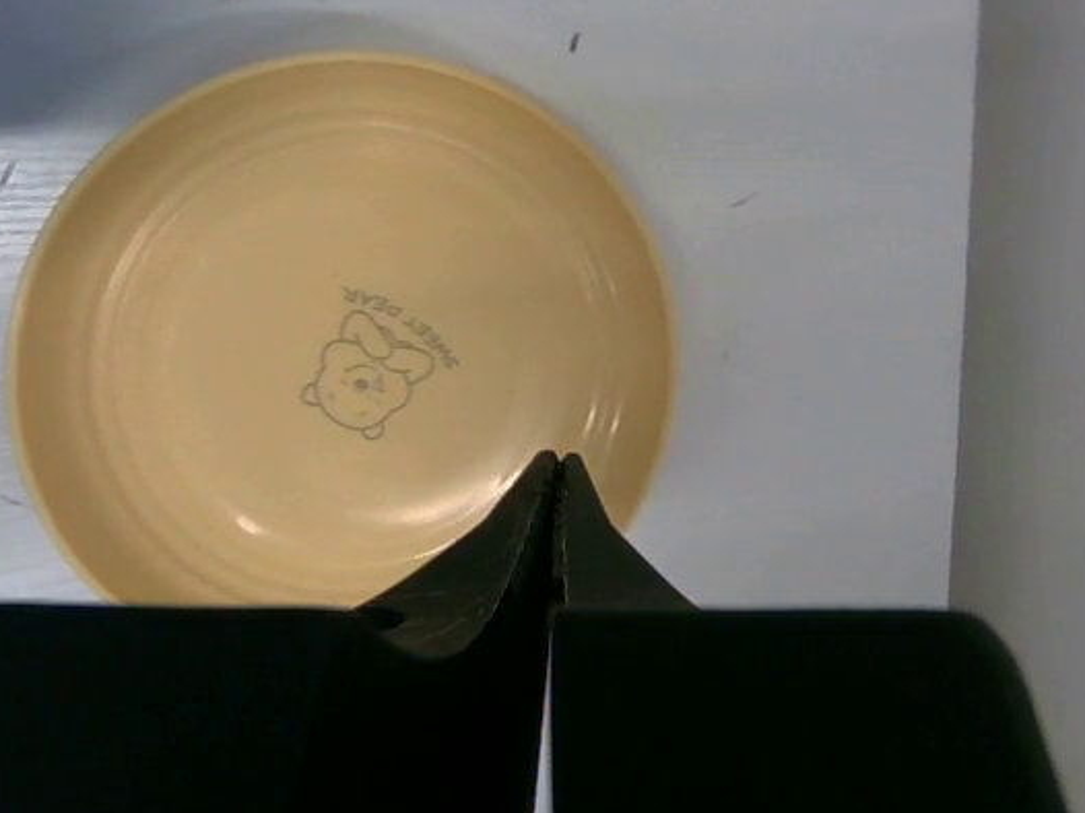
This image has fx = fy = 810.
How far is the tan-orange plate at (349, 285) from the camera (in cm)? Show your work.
Physical size: about 19.1 cm
Opposite edges: (12, 421), (644, 233)
Size in the image = sqrt((644 - 12)^2 + (421 - 233)^2) = 659 px
Depth = focal length * physical size / size in the image = 810 * 19.1 / 659 = 23.5 cm
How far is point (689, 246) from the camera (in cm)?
30.3
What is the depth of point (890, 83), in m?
0.320
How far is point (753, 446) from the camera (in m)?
0.331
